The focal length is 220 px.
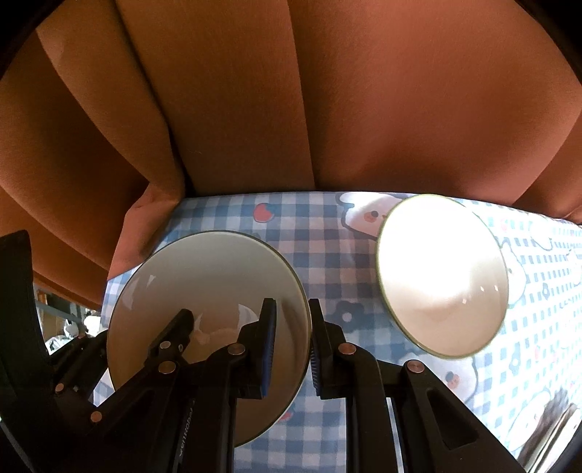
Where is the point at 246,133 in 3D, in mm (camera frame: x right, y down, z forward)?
(-35, -95, 163)

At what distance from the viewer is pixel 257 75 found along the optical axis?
0.370 feet

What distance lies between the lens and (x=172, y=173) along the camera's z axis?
0.17 m

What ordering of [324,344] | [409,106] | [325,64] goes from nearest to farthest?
[324,344] < [325,64] < [409,106]

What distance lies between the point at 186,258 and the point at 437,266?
0.20m

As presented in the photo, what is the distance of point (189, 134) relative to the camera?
151 millimetres

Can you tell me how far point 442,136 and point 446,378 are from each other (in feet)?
0.76

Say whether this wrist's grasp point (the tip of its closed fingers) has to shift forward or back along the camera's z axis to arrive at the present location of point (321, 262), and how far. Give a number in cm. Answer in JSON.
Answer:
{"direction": "forward", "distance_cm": 8.1}

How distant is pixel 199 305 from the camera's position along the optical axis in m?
0.14

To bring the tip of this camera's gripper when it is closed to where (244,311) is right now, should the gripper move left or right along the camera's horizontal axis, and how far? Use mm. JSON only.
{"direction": "left", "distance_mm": 31}

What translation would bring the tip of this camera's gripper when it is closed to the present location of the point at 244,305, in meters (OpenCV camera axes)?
(-0.030, -0.001, 0.010)

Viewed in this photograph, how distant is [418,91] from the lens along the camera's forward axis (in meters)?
0.12

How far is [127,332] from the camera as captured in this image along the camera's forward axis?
11.1cm

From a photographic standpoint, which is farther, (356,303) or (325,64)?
(356,303)

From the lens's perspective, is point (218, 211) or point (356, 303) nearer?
point (356, 303)

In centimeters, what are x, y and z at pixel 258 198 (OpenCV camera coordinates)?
(-3.4, -5.8, 24.6)

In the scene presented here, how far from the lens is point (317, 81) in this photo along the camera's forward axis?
0.416 feet

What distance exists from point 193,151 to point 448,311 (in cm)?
26.0

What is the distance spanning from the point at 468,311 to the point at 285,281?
15.4 cm

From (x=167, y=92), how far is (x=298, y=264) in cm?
18.3

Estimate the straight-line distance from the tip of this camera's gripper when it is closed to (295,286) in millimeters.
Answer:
32

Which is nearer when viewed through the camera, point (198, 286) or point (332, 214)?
point (198, 286)

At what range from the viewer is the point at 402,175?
0.22 m

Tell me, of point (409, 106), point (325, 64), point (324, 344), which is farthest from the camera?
point (409, 106)

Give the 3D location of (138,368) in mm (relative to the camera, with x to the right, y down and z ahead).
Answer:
(-95, 75, 103)

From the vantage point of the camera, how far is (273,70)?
11.0cm

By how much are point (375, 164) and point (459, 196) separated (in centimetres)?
15.1
